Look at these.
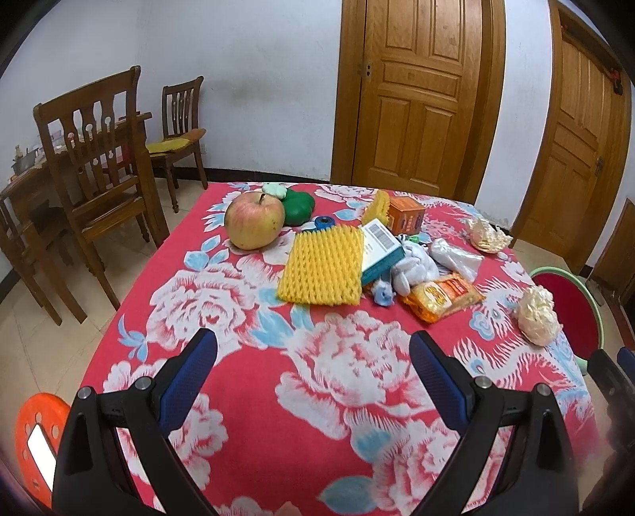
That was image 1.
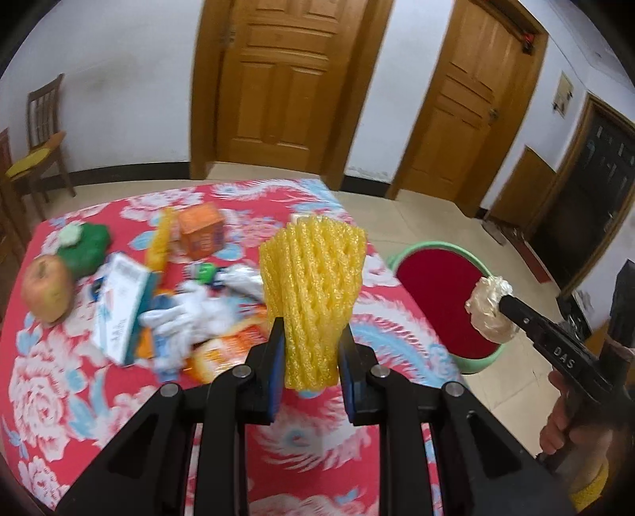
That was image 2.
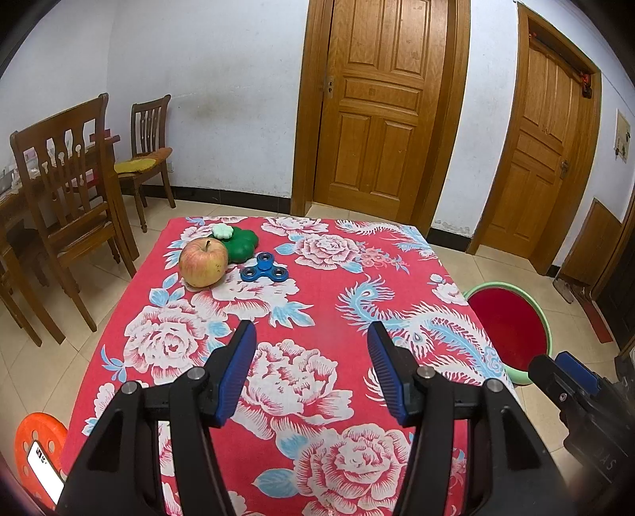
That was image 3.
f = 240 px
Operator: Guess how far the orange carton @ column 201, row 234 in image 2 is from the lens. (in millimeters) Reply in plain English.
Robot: The orange carton @ column 201, row 234 in image 2 sits about 238 millimetres away.
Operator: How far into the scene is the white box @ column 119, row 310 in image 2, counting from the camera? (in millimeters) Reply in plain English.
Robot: It's 154 millimetres away.
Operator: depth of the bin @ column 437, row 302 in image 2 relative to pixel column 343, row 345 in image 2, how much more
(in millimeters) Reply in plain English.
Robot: My estimate is 396 millimetres.
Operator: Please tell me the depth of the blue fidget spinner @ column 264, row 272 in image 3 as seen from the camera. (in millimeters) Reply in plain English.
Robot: Its depth is about 367 millimetres.
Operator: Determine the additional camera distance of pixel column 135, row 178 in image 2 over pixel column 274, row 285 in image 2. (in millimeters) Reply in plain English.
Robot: Pixel column 135, row 178 in image 2 sits 1120 millimetres further back.
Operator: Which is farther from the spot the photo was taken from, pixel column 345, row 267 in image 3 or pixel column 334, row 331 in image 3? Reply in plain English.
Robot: Pixel column 345, row 267 in image 3 is the farther one.
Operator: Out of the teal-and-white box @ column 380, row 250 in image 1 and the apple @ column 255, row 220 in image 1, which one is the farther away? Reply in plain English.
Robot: It would be the apple.
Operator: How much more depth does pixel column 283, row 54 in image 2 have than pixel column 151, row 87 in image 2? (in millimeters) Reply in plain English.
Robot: My estimate is 209 millimetres.
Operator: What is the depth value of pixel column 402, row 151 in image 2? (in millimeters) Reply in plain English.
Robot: The camera is 1407 millimetres from pixel column 402, row 151 in image 2.
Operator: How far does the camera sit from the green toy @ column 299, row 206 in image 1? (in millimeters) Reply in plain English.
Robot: 342 millimetres from the camera.
